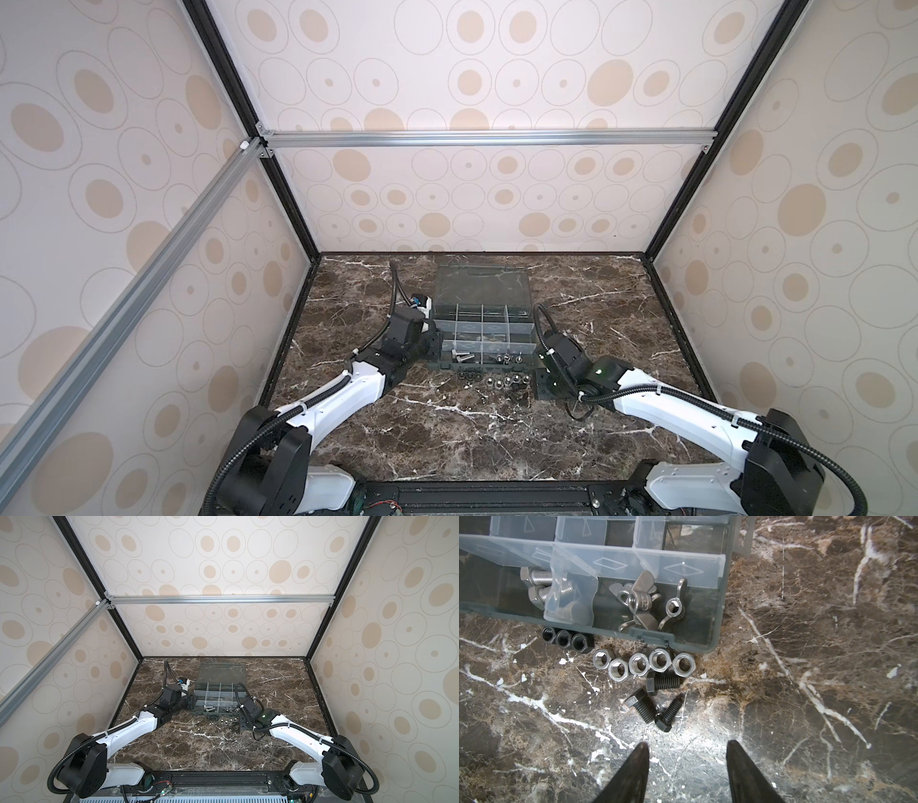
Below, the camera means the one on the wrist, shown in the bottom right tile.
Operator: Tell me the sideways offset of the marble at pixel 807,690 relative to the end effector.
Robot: 4.7 inches right.
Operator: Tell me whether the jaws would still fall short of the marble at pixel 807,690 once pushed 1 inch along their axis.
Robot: Yes.
